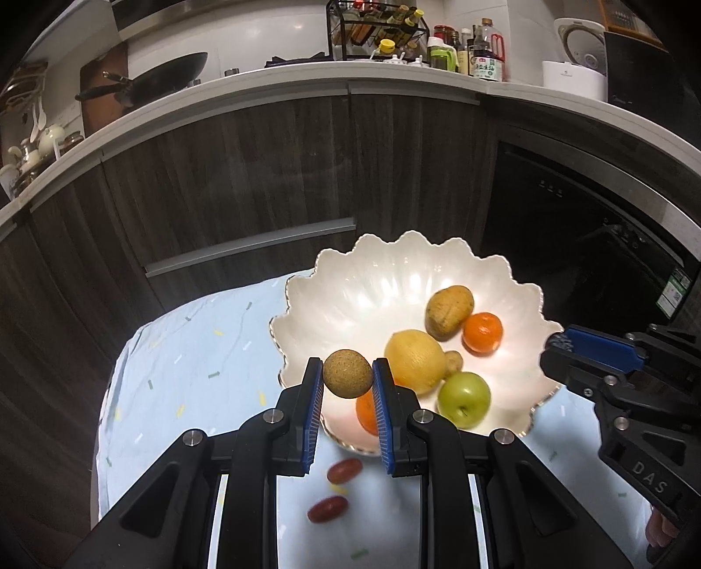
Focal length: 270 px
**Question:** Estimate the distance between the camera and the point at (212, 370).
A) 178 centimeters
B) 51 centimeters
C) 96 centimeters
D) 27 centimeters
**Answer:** D) 27 centimeters

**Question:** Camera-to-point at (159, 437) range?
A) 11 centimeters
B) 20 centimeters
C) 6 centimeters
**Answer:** B) 20 centimeters

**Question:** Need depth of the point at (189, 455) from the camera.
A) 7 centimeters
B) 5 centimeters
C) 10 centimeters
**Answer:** B) 5 centimeters

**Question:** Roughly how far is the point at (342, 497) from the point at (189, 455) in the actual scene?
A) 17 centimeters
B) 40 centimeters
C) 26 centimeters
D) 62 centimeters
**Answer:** A) 17 centimeters

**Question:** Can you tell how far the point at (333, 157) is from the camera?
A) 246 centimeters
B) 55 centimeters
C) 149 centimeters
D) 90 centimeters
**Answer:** B) 55 centimeters

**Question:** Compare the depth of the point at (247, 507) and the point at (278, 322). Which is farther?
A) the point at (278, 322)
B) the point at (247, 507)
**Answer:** A) the point at (278, 322)

